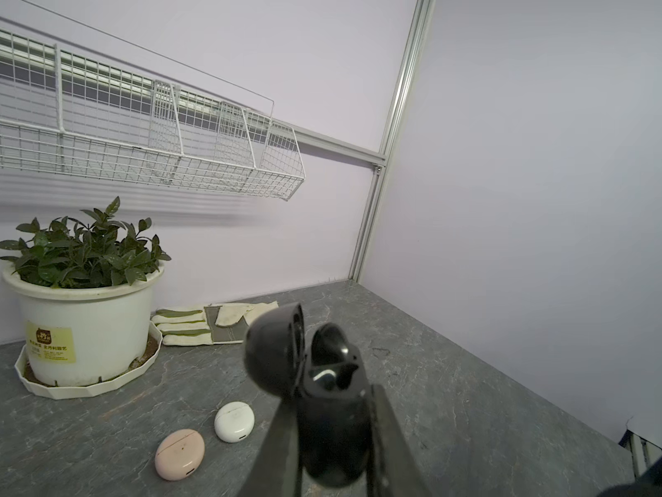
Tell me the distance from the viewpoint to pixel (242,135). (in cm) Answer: 56.2
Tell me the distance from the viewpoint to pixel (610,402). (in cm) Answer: 58.2
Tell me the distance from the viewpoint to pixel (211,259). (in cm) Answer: 62.3
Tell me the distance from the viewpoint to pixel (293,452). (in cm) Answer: 6.9
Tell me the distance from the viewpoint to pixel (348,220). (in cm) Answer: 91.9
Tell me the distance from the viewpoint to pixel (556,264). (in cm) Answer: 62.8
